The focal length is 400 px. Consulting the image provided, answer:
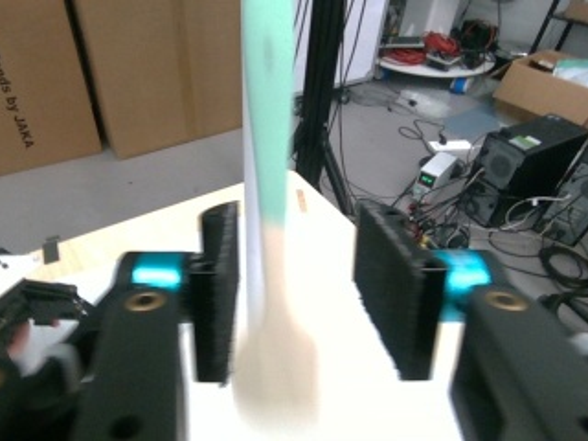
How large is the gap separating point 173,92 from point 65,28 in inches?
19.00

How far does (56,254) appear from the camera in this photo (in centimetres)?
56.5

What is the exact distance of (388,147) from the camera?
2.11 m

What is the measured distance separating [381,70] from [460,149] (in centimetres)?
95.7

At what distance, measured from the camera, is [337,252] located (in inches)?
23.71

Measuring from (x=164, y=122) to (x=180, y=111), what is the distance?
9.4 centimetres

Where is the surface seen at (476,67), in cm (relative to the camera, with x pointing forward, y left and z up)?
(268.5, -117.2, 99.2)

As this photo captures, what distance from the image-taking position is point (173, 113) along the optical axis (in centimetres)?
181.9

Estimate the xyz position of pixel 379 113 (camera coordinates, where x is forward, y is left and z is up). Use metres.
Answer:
(2.398, -0.495, 0.631)

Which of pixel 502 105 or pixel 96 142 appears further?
pixel 502 105

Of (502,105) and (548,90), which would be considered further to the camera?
(502,105)

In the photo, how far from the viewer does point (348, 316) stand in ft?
1.69

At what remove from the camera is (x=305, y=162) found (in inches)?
60.39

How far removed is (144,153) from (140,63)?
1.407 feet

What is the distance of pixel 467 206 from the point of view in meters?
1.74

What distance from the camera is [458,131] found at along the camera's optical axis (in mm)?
2300

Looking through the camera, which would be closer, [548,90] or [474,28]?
[548,90]

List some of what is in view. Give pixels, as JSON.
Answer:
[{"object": "hanging spatula", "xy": [269, 184]}]
